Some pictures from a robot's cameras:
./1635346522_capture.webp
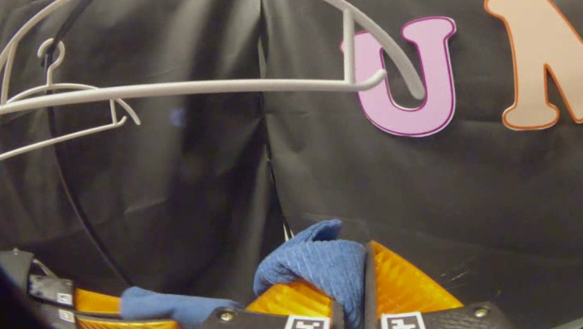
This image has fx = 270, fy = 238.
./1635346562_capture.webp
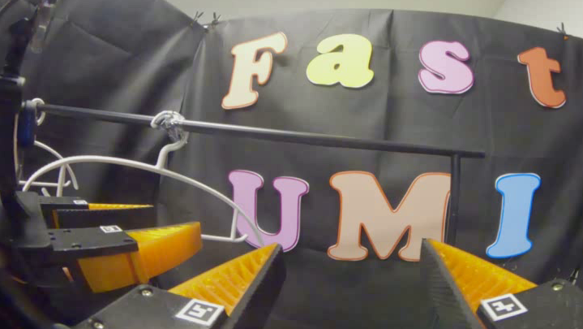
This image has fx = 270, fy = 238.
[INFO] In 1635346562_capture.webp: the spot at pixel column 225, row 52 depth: 1.069m
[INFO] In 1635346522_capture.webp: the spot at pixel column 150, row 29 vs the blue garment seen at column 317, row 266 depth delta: 0.482m
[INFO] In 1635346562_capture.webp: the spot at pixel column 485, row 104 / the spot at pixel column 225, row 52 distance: 1.083m
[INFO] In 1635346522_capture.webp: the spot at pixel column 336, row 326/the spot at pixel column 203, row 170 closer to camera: the spot at pixel column 336, row 326
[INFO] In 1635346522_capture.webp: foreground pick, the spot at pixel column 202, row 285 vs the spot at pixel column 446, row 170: the spot at pixel column 446, row 170
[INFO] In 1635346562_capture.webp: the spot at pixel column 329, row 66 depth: 0.835m
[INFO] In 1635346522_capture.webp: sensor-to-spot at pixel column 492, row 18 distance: 0.289m
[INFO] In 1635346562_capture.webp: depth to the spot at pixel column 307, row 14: 0.955m
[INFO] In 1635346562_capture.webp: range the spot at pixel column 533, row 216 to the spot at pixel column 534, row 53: 0.628m
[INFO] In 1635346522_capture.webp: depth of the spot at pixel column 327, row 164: 0.767m
